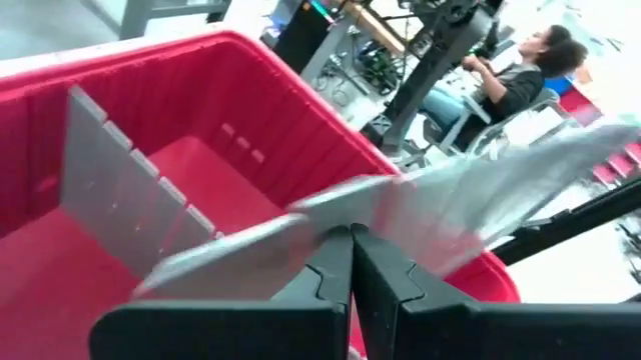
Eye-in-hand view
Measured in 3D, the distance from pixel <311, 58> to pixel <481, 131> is 4 feet.
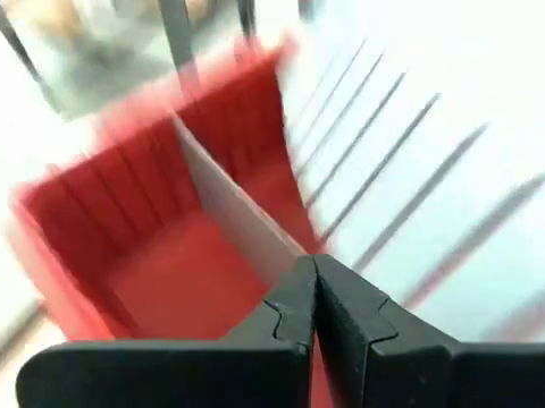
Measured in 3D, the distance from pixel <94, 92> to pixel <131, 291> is 6 feet.
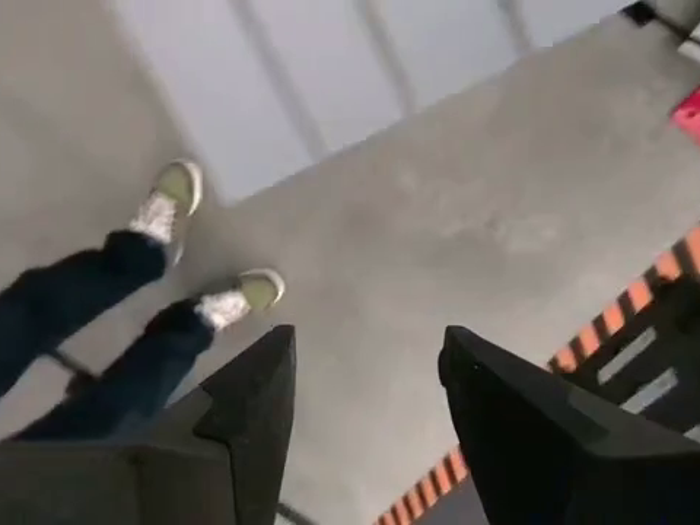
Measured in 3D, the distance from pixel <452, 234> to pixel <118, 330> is 3 feet.
